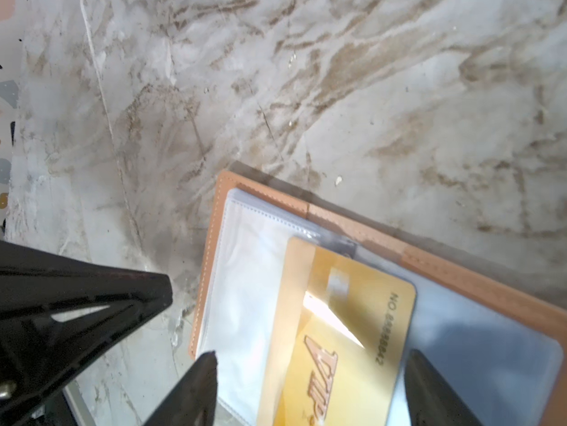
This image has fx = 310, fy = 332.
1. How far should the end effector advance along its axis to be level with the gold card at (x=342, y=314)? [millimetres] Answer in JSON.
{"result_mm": 25}
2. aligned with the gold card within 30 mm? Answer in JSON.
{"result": true}
